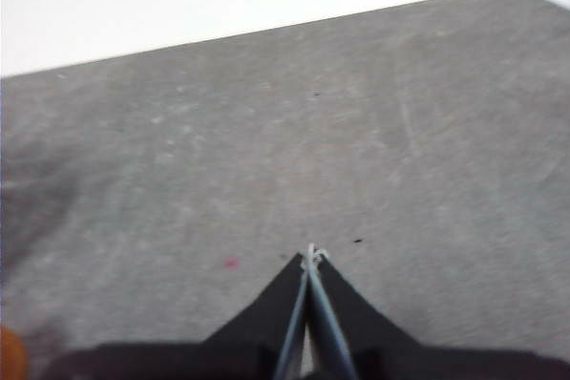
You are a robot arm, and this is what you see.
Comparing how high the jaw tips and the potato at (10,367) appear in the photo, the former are higher.
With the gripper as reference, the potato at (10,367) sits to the left.
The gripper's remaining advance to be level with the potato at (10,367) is 64 mm.
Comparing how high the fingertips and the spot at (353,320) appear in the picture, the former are higher.
